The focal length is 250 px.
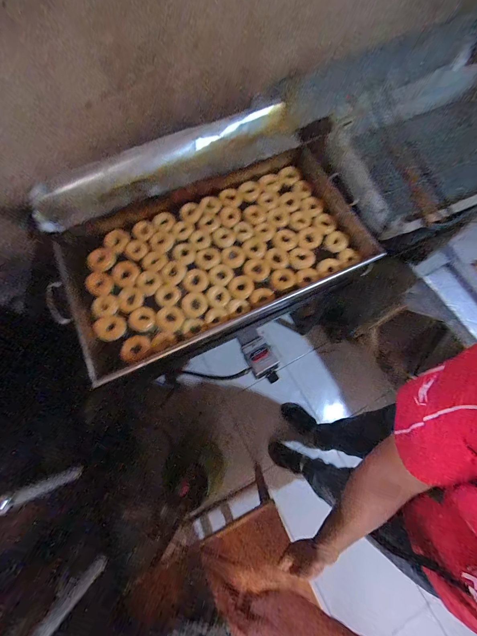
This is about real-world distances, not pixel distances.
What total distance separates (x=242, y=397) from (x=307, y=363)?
17.12 inches

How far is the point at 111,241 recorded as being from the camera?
807 mm

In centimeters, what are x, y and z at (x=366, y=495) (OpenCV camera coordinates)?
(23.0, 31.9, 45.4)

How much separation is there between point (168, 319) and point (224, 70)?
2.223ft

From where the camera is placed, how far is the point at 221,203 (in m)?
0.872

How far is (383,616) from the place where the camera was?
57.8 cm

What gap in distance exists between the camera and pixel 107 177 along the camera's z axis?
0.766 metres

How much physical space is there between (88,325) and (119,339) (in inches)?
3.42

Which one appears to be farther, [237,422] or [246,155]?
[237,422]

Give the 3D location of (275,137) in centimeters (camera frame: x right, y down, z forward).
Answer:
(12.0, -58.8, 82.3)

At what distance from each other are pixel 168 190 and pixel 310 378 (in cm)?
119.8

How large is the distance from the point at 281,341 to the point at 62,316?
112.1cm

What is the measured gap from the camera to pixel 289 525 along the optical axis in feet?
3.843

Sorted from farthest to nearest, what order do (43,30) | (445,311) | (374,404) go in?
(374,404) → (445,311) → (43,30)

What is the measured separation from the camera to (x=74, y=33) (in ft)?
1.833

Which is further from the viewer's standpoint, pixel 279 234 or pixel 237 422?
pixel 237 422

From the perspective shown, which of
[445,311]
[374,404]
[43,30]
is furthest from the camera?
[374,404]

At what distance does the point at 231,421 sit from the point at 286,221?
1057 mm

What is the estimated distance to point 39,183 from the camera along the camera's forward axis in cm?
71.1

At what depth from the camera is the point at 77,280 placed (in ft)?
2.343

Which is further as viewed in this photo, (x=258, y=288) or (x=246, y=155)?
(x=246, y=155)

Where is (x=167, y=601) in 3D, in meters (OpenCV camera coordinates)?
(-0.183, 0.734, 0.654)

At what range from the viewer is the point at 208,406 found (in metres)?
1.372
